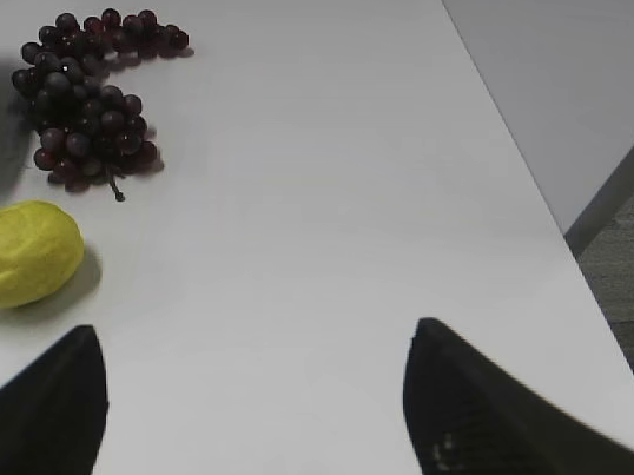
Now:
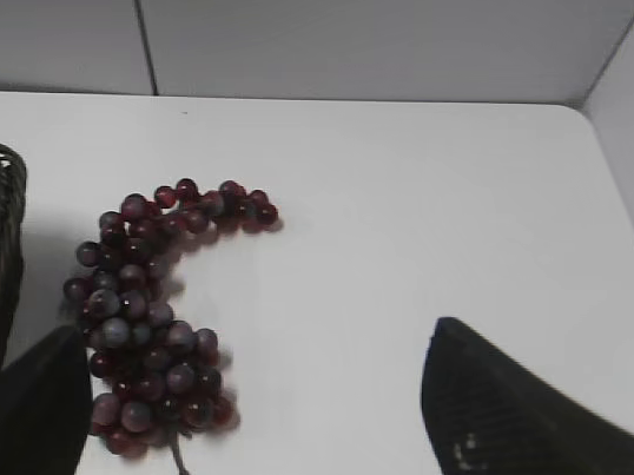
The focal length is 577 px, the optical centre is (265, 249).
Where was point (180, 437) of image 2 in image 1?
[115, 177]
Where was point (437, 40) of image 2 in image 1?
out of view
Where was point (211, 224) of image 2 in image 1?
[134, 52]
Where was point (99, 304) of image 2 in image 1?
[43, 61]
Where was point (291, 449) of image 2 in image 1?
[206, 181]
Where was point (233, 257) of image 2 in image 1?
[153, 73]
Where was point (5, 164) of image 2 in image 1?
out of view
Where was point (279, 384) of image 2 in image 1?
[195, 145]
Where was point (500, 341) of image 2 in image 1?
[364, 113]
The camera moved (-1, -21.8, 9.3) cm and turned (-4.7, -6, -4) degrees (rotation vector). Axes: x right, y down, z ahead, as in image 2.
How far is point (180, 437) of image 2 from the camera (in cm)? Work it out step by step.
In image 1: (115, 177)
Lens distortion: small
With the camera's turn undone = (115, 177) rotated by (4.7, 6, 4) degrees = (183, 122)
Parallax in y = 122 - 437 = -315 px
Pixels from centre = 122 - 249 = -127 px
Depth = (focal length × move down - pixels from centre × move ahead) / parallax = (577 × (-21.8) - (-127) × 9.3) / (-315) = (-12578.6 - (-1181.1)) / (-315) = -11397.5 / (-315) = 36.2 cm
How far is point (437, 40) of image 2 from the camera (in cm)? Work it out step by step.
In image 1: out of view, so can't triangulate
Depth by eye ≈ 47.3 cm
